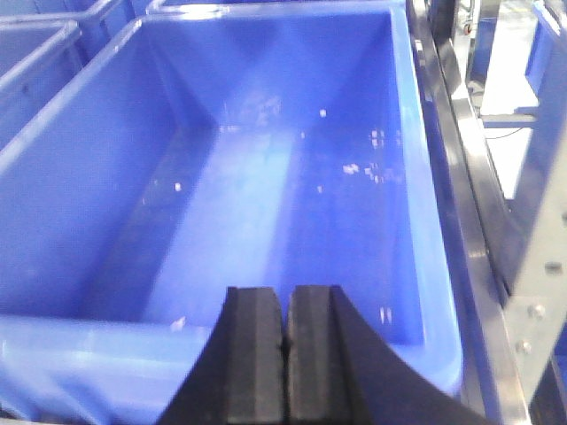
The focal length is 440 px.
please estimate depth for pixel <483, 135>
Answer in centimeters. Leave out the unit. 60.2
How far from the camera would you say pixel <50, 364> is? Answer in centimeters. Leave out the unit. 23.0
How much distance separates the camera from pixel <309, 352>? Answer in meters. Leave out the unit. 0.089
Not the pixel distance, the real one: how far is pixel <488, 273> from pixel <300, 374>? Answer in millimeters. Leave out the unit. 383
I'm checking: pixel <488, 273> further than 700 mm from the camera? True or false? False.
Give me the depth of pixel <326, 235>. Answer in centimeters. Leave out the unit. 49.0
